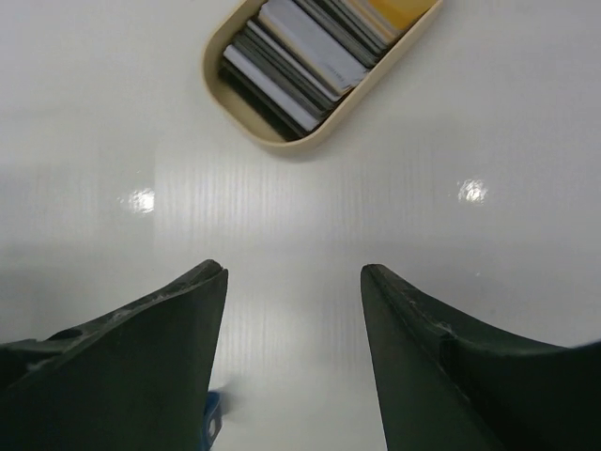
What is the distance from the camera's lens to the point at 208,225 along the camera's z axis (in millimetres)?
289

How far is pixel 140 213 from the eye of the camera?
0.950 feet

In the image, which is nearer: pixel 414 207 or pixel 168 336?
pixel 168 336

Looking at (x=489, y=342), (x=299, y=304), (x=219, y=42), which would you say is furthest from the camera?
(x=299, y=304)

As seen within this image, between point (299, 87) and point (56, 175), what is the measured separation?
0.20 metres

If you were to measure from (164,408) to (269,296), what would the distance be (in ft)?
0.67

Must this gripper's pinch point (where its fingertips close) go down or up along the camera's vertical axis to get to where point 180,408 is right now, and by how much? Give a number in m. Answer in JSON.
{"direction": "down", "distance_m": 0.030}

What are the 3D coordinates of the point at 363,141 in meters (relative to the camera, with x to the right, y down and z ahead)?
(0.050, -0.061, 0.289)

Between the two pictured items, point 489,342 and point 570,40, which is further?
point 570,40

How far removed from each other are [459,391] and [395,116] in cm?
25.7

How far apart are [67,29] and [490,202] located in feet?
1.19

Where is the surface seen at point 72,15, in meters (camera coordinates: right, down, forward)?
(-0.182, -0.163, 0.293)

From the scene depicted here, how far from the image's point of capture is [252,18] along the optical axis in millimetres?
255

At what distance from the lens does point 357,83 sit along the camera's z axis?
0.25 metres

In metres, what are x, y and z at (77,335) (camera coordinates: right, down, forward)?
(-0.042, 0.022, 0.069)

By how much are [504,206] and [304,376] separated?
8.08 inches

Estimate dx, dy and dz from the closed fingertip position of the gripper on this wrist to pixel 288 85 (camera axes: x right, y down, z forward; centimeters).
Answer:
(-0.5, -11.0, 10.2)

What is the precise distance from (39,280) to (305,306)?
0.21 meters

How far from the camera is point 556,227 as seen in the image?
0.29m

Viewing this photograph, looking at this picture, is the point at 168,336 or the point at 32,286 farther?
the point at 32,286

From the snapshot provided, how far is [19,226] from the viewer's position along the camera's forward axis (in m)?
0.29

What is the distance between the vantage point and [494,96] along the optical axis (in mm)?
290

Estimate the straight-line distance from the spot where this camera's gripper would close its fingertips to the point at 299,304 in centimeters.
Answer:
14.7

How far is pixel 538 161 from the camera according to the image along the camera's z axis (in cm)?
29.0

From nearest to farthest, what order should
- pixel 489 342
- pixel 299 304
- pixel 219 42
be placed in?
1. pixel 489 342
2. pixel 219 42
3. pixel 299 304

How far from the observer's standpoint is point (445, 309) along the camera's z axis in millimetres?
93

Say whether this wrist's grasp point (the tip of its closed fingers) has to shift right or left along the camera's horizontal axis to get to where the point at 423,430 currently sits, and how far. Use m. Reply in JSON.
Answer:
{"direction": "right", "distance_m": 0.029}
